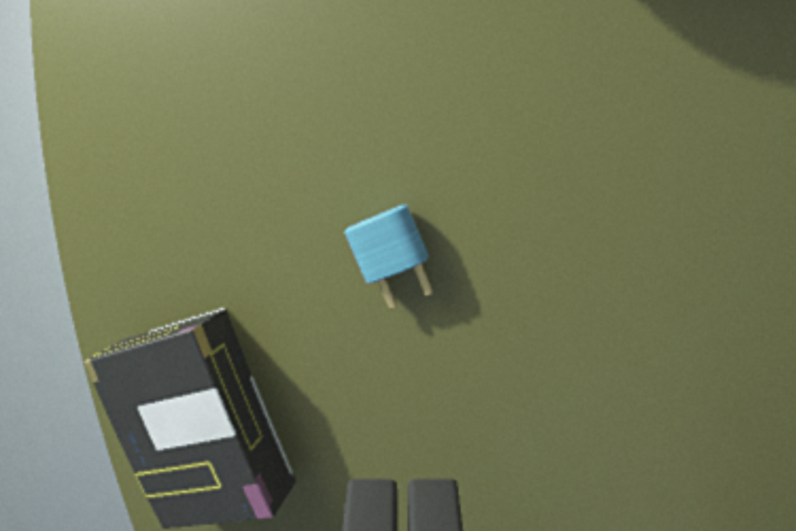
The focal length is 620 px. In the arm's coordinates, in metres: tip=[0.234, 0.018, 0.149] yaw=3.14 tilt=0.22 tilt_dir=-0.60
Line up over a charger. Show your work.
Charger: pixel (389, 249)
Going straight down, the gripper lands at: (470, 286)
Offset right in the image ≈ -0.036 m
Offset up in the image ≈ 0.021 m
Image right, in the arm's axes = (cos(yaw), sin(yaw)) = (cos(3.14), sin(3.14)) = (-1.000, 0.002)
Image up, in the arm's axes = (-sin(yaw), cos(yaw)) = (-0.002, -1.000)
Move = offset right × image right + offset up × image up = -0.036 × (-1.000, 0.002) + 0.021 × (-0.002, -1.000) = (0.036, -0.021) m
New position = tip + move = (0.234, 0.018) + (0.036, -0.021) = (0.270, -0.003) m
Length of the move = √(0.036² + (-0.021)²) = 0.042 m
Lined up before the move (within 0.02 m)? 0.042 ≥ 0.02, so no
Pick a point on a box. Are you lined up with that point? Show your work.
Box: pixel (194, 423)
Going straight down, the gripper lands at: (470, 286)
Offset right in the image ≈ -0.138 m
Offset up in the image ≈ -0.069 m
Image right, in the arm's axes = (cos(yaw), sin(yaw)) = (cos(3.14), sin(3.14)) = (-1.000, 0.002)
Image up, in the arm's axes = (-sin(yaw), cos(yaw)) = (-0.002, -1.000)
Move = offset right × image right + offset up × image up = -0.138 × (-1.000, 0.002) + (-0.069) × (-0.002, -1.000) = (0.138, 0.069) m
New position = tip + move = (0.234, 0.018) + (0.138, 0.069) = (0.372, 0.087) m
Length of the move = √(0.138² + 0.069²) = 0.154 m
Lined up (within 0.02 m)? 0.154 ≥ 0.02, so no
